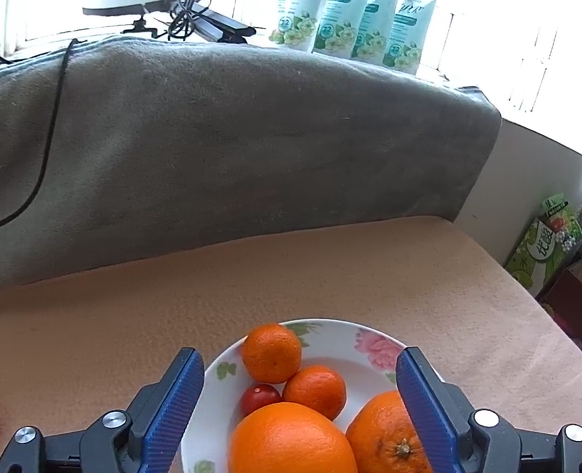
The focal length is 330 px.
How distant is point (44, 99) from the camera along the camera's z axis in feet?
0.56

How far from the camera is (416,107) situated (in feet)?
1.03

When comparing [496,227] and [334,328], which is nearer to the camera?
[334,328]

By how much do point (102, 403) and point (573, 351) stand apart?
18.78 inches

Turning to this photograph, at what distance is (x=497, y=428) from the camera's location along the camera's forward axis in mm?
62

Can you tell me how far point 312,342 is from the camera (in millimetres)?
229

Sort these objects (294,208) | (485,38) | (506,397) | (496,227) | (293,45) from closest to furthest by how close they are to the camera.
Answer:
1. (506,397)
2. (294,208)
3. (293,45)
4. (496,227)
5. (485,38)

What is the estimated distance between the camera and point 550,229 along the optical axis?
0.59m

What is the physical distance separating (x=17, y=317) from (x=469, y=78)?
1.78 m

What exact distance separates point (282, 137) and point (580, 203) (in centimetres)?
107.1

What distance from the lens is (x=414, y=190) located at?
1.301 feet

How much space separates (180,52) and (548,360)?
445 millimetres

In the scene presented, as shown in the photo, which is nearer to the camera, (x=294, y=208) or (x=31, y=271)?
(x=31, y=271)

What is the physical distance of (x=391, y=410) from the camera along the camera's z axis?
0.15 m

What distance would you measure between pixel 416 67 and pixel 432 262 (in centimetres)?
33.2

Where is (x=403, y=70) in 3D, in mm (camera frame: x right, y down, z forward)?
(183, -280, 486)

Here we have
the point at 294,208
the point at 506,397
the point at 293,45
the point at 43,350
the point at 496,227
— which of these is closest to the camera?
the point at 43,350

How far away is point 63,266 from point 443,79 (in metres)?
1.50

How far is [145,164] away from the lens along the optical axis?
0.22 metres

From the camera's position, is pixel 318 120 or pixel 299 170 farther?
pixel 299 170

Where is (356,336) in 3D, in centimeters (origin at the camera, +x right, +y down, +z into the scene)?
(4.8, 7.3, 23.4)

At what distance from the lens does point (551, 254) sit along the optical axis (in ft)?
1.95

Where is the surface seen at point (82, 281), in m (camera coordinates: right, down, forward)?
(-0.185, 0.036, 0.252)
